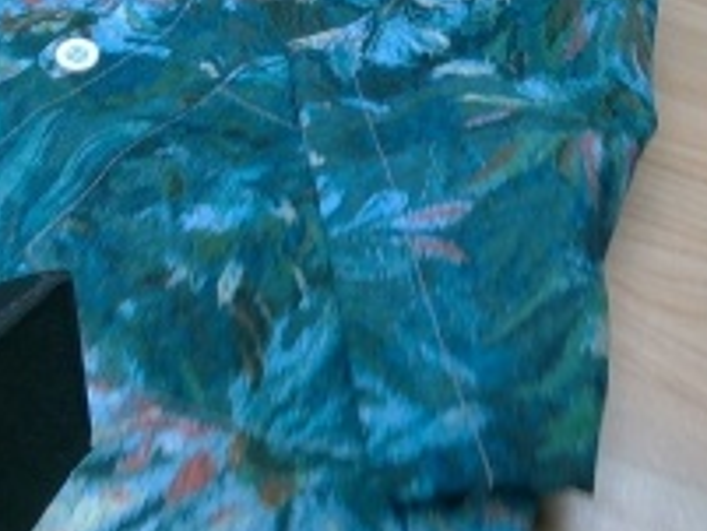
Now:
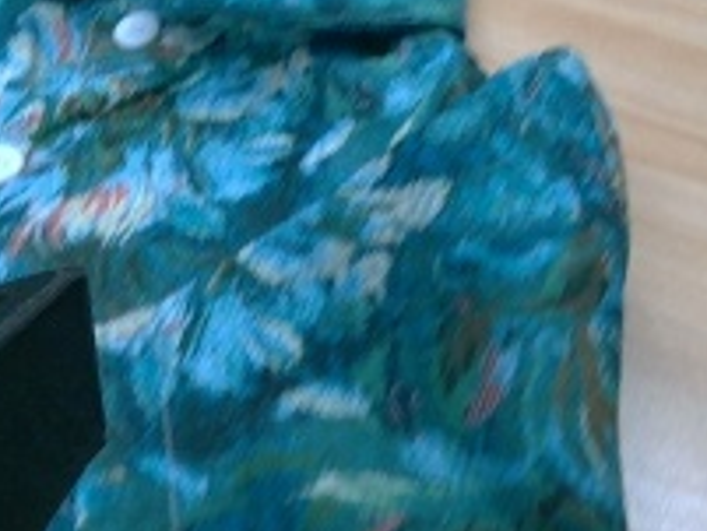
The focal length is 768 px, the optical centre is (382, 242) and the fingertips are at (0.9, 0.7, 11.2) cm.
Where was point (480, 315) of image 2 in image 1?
out of view
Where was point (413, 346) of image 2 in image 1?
[528, 24]
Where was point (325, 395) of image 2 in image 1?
[464, 66]
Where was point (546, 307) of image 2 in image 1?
out of view
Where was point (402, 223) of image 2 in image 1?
out of view
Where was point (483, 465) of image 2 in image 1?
[571, 82]
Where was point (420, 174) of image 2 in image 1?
out of view
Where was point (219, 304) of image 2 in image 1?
[391, 22]
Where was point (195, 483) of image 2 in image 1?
[380, 107]
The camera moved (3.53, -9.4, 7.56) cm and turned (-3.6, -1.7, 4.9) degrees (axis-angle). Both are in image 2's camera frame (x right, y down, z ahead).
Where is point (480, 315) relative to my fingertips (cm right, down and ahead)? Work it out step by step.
Same point in image 1: out of view, so can't triangulate
Depth ≈ 12.2 cm
Right of the camera = (x - centre x) * depth / focal length = (480 - 382) * 12.2 / 768 = 1.6 cm
Down from the camera = (y - centre y) * depth / focal length = (315 - 242) * 12.2 / 768 = 1.2 cm
Offset = (right, down, depth) - fingertips = (1.6, 1.2, 12.2) - (0.9, 0.7, 11.2) = (0.7, 0.5, 1.0) cm
Would closing now pinch that exact spot? maybe
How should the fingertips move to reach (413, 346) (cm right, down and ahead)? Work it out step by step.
Same point in image 1: (528, 24)
Lens distortion: small
Without the rotation = (528, 24) rotated by (3.6, 1.7, -4.9) degrees = (533, -44)
Shift in y = -44 - 346 = -390 px
Pixels from centre = -44 - 242 = -286 px
Depth = (focal length * move down - pixels from centre * move ahead) / shift = (768 * (-9.4) - (-286) * 7.56) / (-390) = (-7219.2 - (-2162.16)) / (-390) = -5057.04 / (-390) = 13.0 cm
Right of the camera = (x - centre x) * depth / focal length = (413 - 382) * 13.0 / 768 = 0.5 cm
Down from the camera = (y - centre y) * depth / focal length = (346 - 242) * 13.0 / 768 = 1.8 cm
Offset = (right, down, depth) - fingertips = (0.5, 1.8, 13.0) - (0.9, 0.7, 11.2) = (-0.4, 1.1, 1.8) cm
Would closing now pinch that exact spot? maybe
